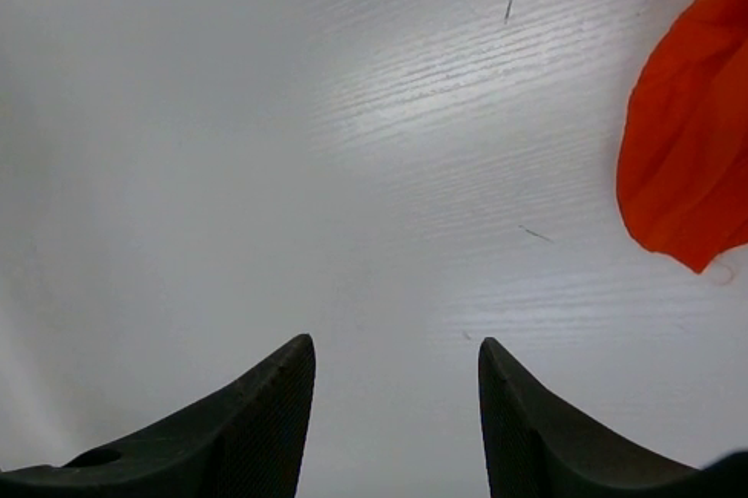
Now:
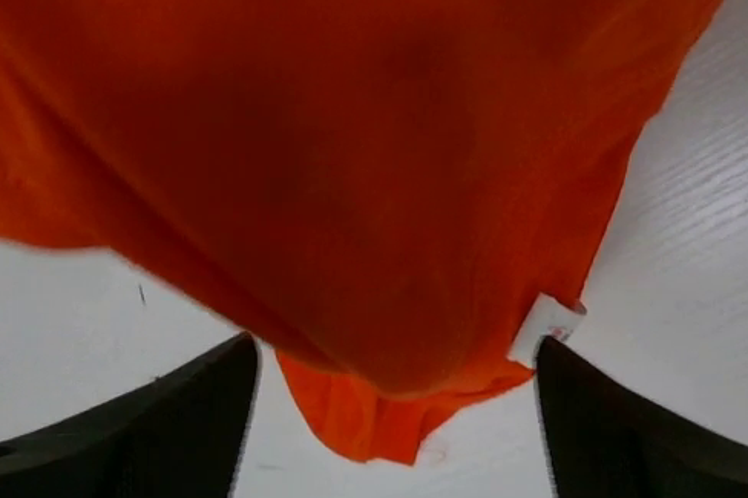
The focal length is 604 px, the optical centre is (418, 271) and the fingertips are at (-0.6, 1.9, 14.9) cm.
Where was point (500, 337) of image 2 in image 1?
out of view
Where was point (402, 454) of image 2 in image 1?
[694, 258]
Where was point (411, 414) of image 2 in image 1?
[737, 208]
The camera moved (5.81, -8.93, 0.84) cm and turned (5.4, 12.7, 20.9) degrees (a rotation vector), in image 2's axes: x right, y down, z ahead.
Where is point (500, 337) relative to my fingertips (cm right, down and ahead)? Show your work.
Same point in image 1: out of view, so can't triangulate
Depth by eye: about 16.8 cm
Right of the camera = (x - centre x) * depth / focal length = (500 - 418) * 16.8 / 604 = 2.3 cm
Down from the camera = (y - centre y) * depth / focal length = (337 - 271) * 16.8 / 604 = 1.8 cm
Offset = (right, down, depth) - fingertips = (2.3, 1.8, 16.8) - (-0.6, 1.9, 14.9) = (2.9, -0.1, 1.9) cm
If I closed now, would that point be between the fingertips? maybe
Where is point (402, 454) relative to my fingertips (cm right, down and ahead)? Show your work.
Same point in image 1: (694, 258)
Lens distortion: small
Without the rotation = (694, 258) rotated by (-5.4, -12.7, -20.9) degrees = (536, 245)
Parallax in y = 245 - 454 = -209 px
Pixels from centre = 245 - 271 = -26 px
Depth = (focal length * move down - pixels from centre * move ahead) / parallax = (604 * (-8.93) - (-26) * 0.84) / (-209) = (-5393.72 - (-21.84)) / (-209) = -5371.88 / (-209) = 25.7 cm
Right of the camera = (x - centre x) * depth / focal length = (402 - 418) * 25.7 / 604 = -0.7 cm
Down from the camera = (y - centre y) * depth / focal length = (454 - 271) * 25.7 / 604 = 7.8 cm
Offset = (right, down, depth) - fingertips = (-0.7, 7.8, 25.7) - (-0.6, 1.9, 14.9) = (-0.1, 5.9, 10.8) cm
If I closed now, would that point be between the fingertips? no
